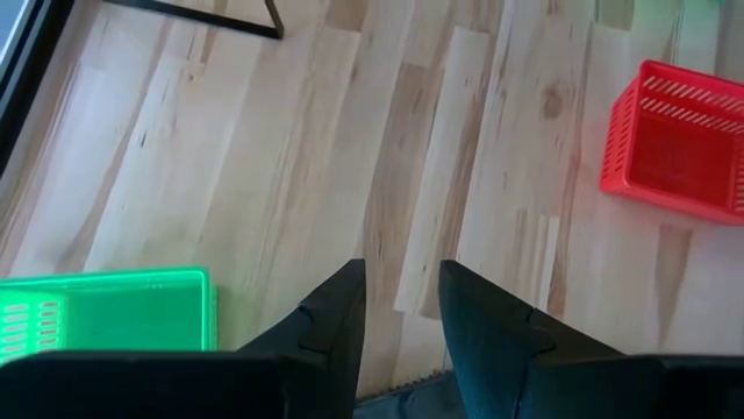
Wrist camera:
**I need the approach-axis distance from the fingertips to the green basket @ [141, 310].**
17.0 centimeters.

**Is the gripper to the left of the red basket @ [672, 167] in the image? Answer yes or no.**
yes

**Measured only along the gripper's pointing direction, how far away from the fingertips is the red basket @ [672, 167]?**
Around 24.6 centimeters forward.

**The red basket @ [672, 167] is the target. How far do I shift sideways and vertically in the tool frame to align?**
You'd move 26.7 centimeters right and 2.3 centimeters down.

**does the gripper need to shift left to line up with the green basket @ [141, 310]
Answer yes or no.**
yes

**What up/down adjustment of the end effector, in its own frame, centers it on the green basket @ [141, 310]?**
Shift 12.9 centimeters down.

